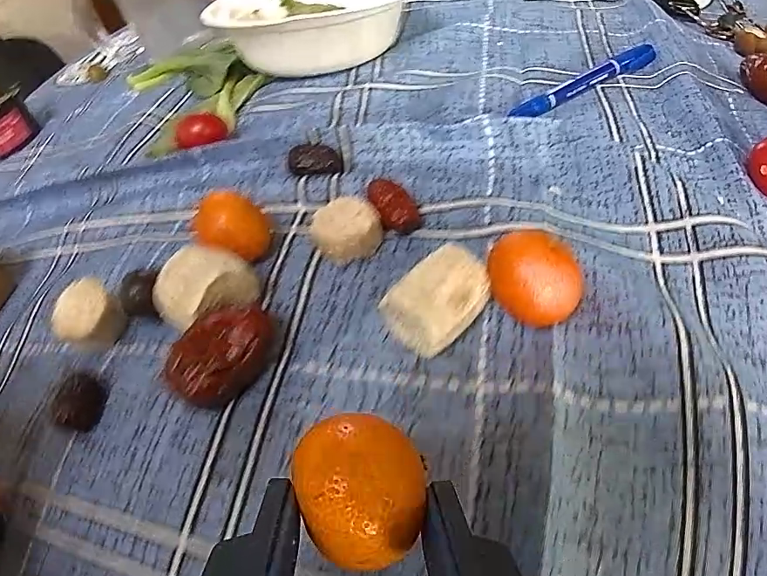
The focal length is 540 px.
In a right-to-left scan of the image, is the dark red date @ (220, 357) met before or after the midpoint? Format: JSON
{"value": "after"}
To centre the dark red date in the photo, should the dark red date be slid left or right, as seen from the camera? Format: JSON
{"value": "right"}
